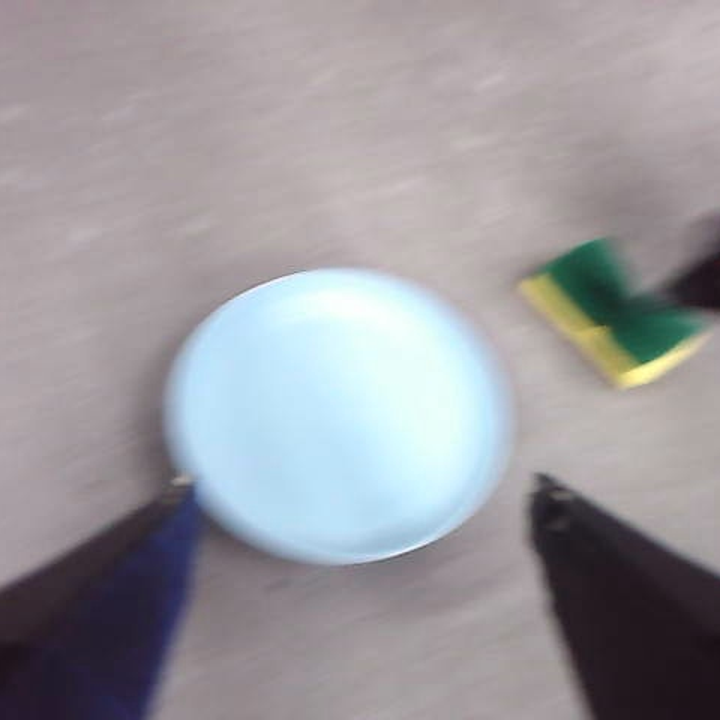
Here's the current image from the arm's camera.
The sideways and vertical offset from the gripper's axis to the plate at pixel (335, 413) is 1.9 cm to the left and 11.2 cm down.
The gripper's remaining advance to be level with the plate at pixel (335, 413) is 28.1 cm.
